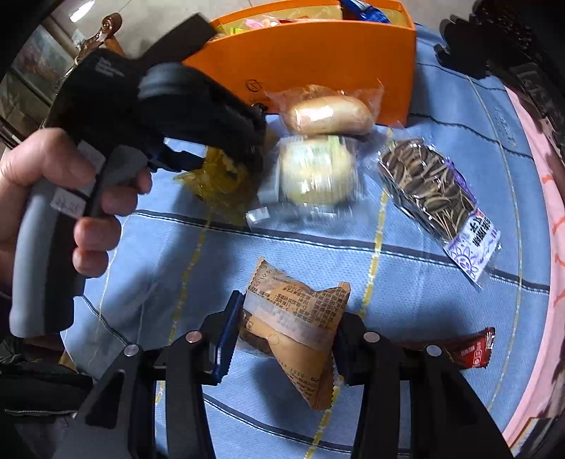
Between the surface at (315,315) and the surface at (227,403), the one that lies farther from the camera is the surface at (227,403).
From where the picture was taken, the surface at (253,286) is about 11.4 cm away.
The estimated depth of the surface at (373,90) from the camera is 14.6 cm.
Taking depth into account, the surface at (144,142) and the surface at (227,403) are 17.8 cm apart.
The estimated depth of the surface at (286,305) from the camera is 9.9 cm.
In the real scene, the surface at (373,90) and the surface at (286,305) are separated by 18.4 cm, point to point.
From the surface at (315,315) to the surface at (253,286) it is 3.8 cm.
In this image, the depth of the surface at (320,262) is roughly 15.1 cm.
